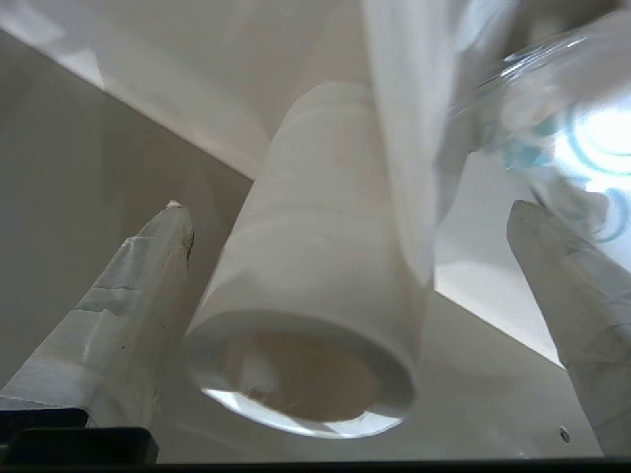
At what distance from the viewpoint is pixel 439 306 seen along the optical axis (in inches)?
8.93

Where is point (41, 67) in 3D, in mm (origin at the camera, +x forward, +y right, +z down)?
(170, -110, -68)

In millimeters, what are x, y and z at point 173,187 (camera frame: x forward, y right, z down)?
(175, -58, -20)

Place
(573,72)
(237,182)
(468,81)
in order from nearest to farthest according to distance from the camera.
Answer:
(573,72) → (468,81) → (237,182)

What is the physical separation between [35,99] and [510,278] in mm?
228

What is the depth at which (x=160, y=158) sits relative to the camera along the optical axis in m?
0.18

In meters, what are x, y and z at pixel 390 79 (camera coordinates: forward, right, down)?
(0.146, 0.026, -0.054)

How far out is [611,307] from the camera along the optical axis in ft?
0.29

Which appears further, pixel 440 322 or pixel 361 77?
pixel 440 322

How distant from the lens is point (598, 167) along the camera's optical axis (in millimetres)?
117

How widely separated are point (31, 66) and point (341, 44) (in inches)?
4.86

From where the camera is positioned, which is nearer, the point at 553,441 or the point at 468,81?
the point at 468,81

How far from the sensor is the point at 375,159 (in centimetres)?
12.7

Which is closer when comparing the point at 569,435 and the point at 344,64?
the point at 344,64

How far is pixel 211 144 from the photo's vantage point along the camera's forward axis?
0.19 meters

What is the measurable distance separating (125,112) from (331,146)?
4.02 inches

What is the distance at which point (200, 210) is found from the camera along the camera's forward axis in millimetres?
178

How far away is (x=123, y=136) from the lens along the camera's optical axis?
0.572ft

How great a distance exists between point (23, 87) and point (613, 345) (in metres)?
0.21

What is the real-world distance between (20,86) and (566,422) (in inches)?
12.01

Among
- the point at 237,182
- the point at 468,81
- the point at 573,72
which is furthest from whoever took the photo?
the point at 237,182

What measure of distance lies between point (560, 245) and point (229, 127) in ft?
0.45

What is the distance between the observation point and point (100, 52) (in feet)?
0.57
